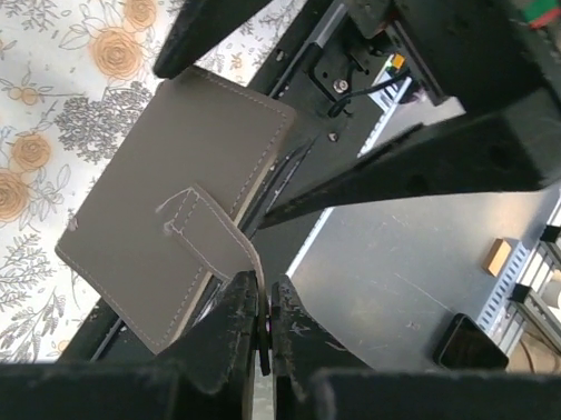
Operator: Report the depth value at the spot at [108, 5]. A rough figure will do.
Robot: 39cm.
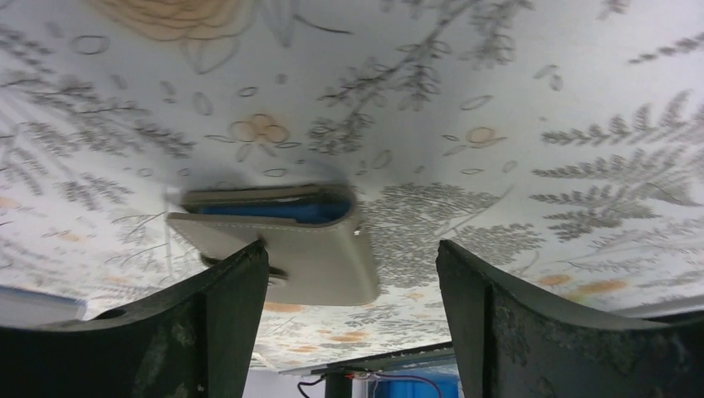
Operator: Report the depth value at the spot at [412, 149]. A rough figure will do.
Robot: 12cm.
